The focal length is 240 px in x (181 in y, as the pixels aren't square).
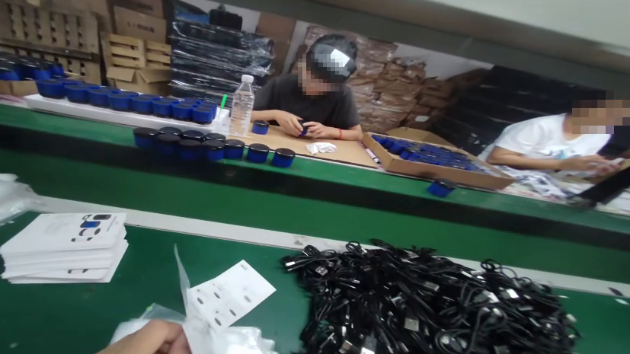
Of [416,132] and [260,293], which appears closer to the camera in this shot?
[260,293]

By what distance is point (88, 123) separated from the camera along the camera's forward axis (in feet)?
1.92

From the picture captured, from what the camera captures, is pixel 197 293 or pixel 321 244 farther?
pixel 321 244

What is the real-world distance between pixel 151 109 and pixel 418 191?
0.90 m

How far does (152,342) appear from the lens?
13.6 cm

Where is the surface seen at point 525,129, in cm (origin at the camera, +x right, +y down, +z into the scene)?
(107.0, -31.5, 147.9)

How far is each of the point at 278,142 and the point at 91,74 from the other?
133.34 inches

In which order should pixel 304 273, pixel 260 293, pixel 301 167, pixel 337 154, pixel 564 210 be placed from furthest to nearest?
pixel 564 210
pixel 337 154
pixel 301 167
pixel 304 273
pixel 260 293

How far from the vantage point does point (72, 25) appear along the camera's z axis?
227.8cm

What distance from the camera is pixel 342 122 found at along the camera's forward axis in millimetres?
1112

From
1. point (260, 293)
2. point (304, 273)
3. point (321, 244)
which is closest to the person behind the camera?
point (260, 293)

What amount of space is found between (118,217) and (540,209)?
4.215 feet

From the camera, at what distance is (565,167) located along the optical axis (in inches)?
60.34

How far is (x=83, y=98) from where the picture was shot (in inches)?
23.54

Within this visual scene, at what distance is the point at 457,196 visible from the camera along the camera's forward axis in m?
0.90

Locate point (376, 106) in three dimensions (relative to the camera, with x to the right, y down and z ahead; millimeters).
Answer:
(903, -1406, 3986)

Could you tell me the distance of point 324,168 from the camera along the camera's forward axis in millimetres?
771

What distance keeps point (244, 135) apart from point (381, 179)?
492 mm

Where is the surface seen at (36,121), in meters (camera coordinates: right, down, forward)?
(-0.725, -0.196, 0.516)

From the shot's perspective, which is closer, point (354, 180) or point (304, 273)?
point (304, 273)

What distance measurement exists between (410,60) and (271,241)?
4.05 meters

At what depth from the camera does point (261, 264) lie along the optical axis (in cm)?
35.0

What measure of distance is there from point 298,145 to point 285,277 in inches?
24.18
